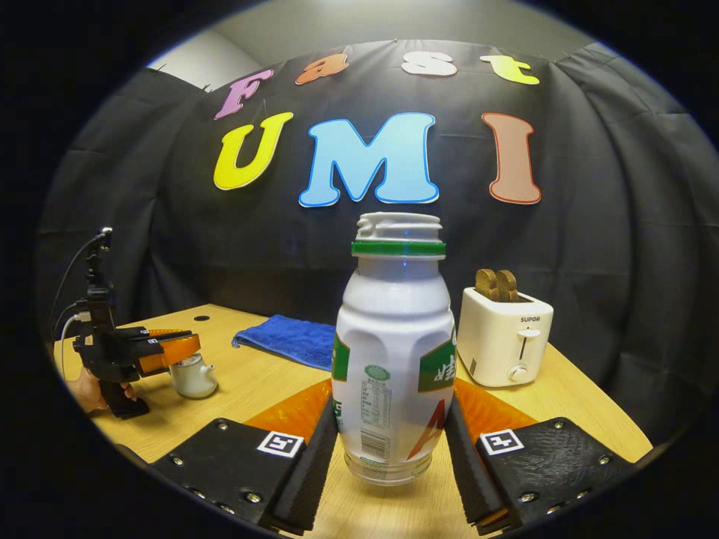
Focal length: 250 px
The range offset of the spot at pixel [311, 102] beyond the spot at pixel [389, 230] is 51.5 centimetres.
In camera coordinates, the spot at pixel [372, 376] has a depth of 8.1 centimetres.
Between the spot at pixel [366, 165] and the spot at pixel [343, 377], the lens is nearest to the spot at pixel [343, 377].
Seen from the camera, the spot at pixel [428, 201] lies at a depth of 53.1 centimetres.
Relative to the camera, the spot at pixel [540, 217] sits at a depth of 47.8 centimetres.
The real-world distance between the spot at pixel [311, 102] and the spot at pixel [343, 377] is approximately 86.7 centimetres.
